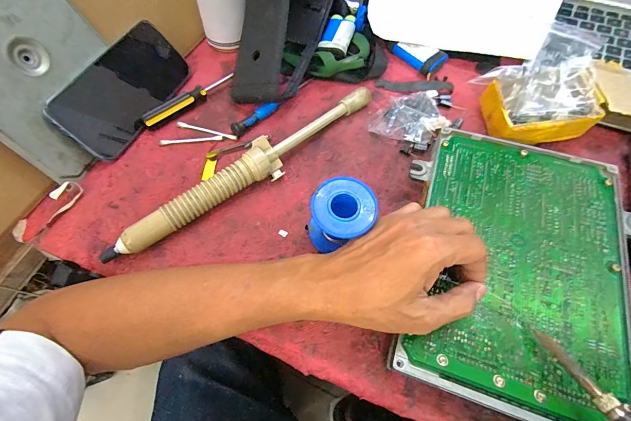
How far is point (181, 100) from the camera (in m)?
0.40
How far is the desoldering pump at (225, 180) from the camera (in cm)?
35.3
